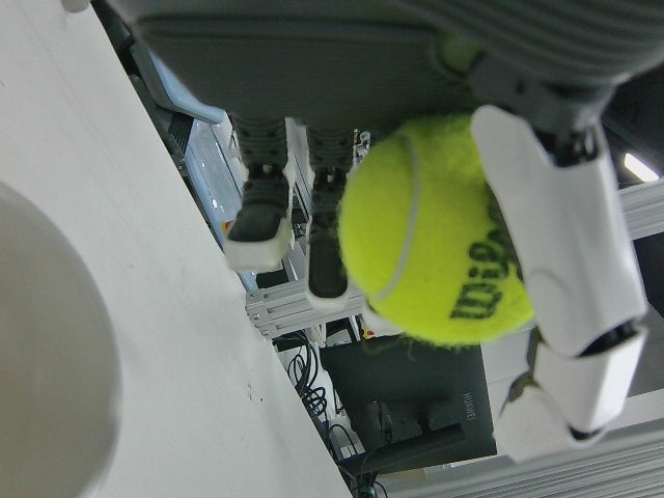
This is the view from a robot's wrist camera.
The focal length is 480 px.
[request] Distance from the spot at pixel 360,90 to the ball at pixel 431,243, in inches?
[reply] 1.4 inches.
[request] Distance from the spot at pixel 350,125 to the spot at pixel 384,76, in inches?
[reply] 0.7 inches.
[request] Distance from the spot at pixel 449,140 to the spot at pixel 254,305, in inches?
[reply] 21.2 inches.
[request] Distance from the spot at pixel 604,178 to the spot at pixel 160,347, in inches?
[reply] 14.4 inches.
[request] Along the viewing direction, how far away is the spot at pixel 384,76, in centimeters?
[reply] 8.9 centimeters.
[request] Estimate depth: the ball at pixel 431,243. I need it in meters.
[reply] 0.103 meters.
